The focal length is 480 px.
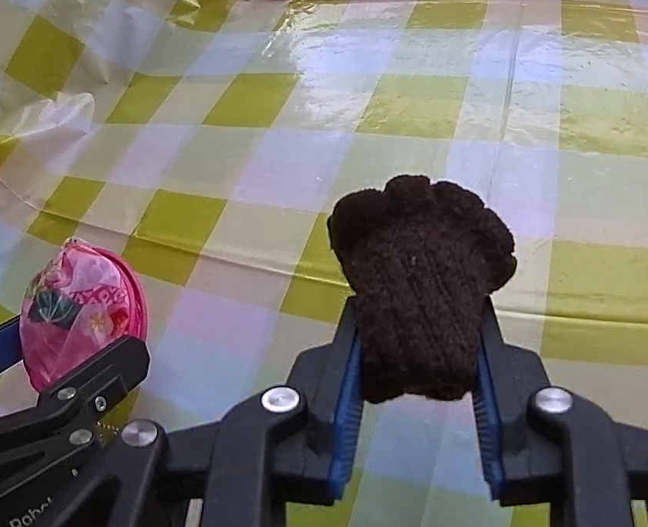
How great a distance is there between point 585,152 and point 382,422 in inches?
6.47

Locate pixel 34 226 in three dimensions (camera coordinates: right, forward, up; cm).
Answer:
(-22.0, 31.0, 1.8)

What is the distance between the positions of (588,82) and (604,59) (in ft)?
0.094

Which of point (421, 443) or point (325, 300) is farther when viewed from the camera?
point (325, 300)

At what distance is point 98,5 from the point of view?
0.347 metres

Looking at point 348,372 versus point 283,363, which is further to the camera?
point 283,363

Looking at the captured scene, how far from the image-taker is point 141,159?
1.017 feet

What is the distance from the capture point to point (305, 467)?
0.076 meters

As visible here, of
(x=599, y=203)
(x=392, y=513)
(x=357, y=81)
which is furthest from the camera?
(x=357, y=81)

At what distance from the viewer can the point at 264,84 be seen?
0.314 m

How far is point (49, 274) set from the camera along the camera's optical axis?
189 millimetres

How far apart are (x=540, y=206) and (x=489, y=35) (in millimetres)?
149

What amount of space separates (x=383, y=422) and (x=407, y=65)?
220mm

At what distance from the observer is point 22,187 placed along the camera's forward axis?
32.1cm

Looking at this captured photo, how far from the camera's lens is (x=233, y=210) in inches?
10.12

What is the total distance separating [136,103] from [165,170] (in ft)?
0.342

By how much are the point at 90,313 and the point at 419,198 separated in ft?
0.474

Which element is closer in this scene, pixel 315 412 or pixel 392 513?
pixel 315 412

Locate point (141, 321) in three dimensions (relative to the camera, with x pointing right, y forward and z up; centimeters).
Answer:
(-7.6, 18.7, -2.6)

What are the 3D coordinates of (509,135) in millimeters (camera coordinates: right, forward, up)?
(97, 229, 67)

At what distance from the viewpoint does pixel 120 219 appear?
28.3 centimetres

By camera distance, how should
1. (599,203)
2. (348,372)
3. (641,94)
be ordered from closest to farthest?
1. (348,372)
2. (599,203)
3. (641,94)

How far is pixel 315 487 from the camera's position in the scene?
75mm
